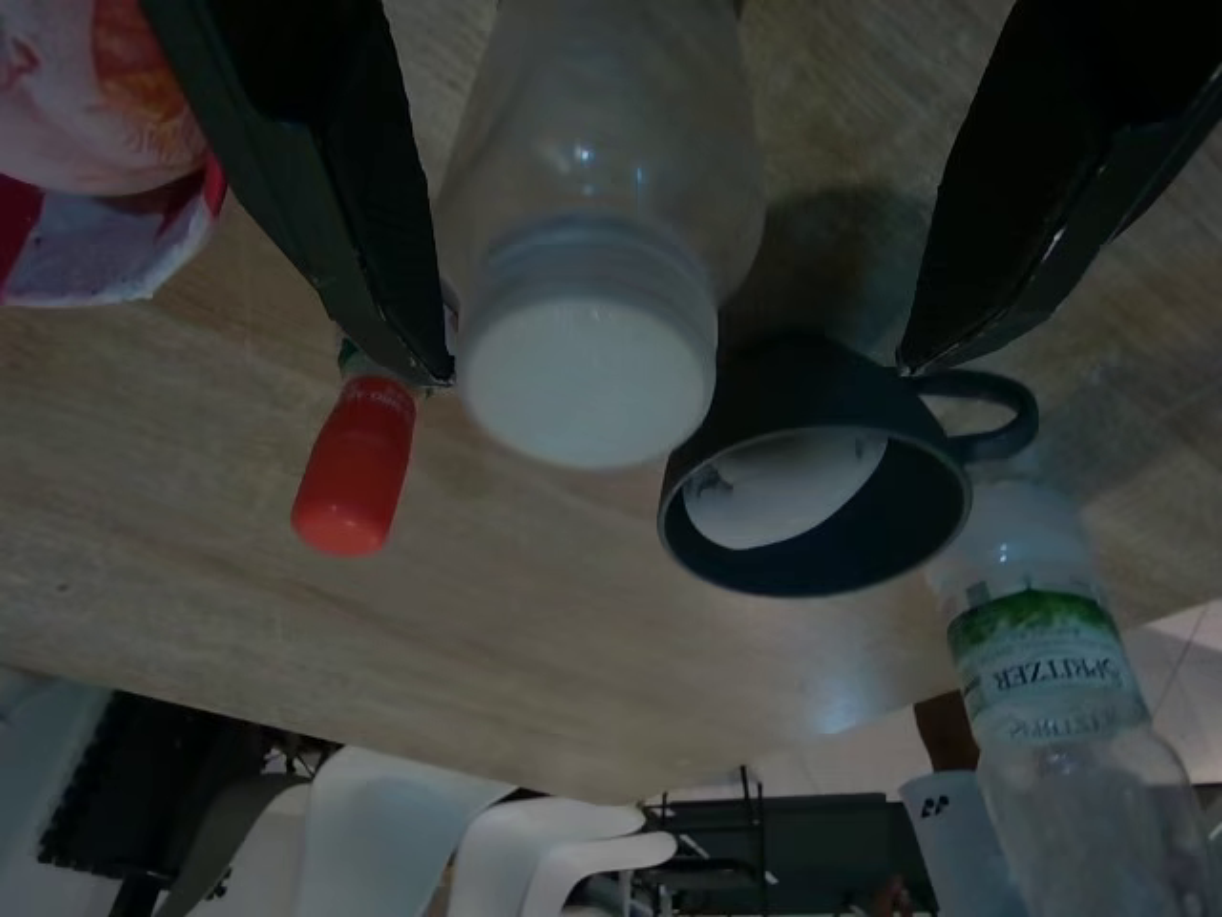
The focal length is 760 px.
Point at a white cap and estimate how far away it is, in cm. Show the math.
Location: (587, 325)
Opposite edges: (459, 343), (715, 343)
Apparent span = 715 − 459 = 256 px
Real span ≈ 3.5 cm
Distance from the camera = focal length × real span / apparent span = 760 × 3.5 / 256 = 10.4 cm
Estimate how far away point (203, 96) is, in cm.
6.2
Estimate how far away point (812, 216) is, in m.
0.231
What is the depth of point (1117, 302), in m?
0.255
